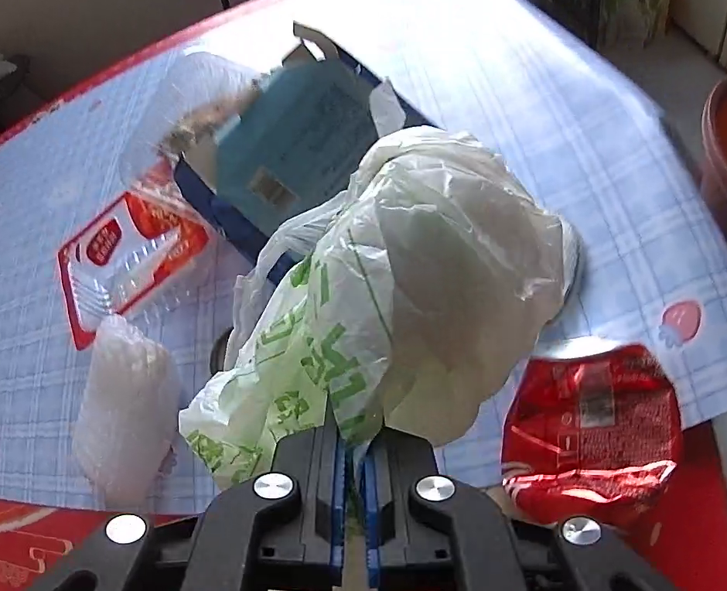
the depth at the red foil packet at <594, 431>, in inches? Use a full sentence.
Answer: The red foil packet at <594, 431> appears at a camera distance of 8.2 in.
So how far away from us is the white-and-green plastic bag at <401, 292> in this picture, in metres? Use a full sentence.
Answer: The white-and-green plastic bag at <401, 292> appears at a camera distance of 0.101 m.
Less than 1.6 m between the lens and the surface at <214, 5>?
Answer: Yes
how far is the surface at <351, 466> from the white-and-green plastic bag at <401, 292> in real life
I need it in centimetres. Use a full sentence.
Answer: The white-and-green plastic bag at <401, 292> and the surface at <351, 466> are 3.9 cm apart.
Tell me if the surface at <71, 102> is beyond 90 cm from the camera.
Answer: No
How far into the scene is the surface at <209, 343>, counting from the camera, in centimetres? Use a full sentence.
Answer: The depth of the surface at <209, 343> is 33.7 cm.
